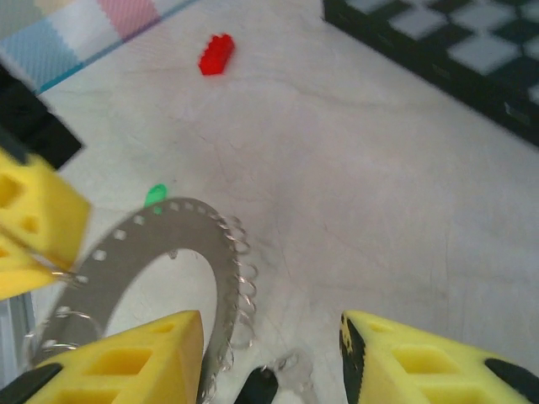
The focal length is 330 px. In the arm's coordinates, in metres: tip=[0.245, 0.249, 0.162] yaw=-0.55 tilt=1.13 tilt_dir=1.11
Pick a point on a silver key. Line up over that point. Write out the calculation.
Silver key: pixel (292, 369)
Going straight down, the gripper lands at: (317, 400)
Gap right in the picture ≈ -0.015 m
Gap up in the picture ≈ 0.018 m
Picture right, in the arm's axes = (cos(yaw), sin(yaw)) = (cos(-0.55), sin(-0.55)) = (0.853, -0.523)
Picture up, in the arm's axes = (-sin(yaw), cos(yaw)) = (0.523, 0.853)
Move = gap right × picture right + gap up × picture up = -0.015 × (0.853, -0.523) + 0.018 × (0.523, 0.853) = (-0.003, 0.023) m
Target = tip + move = (0.245, 0.249) + (-0.003, 0.023) = (0.242, 0.272) m
Distance to move = √((-0.003)² + 0.023²) = 0.023 m
Lined up before the move (within 0.02 m)? 0.023 ≥ 0.02, so no
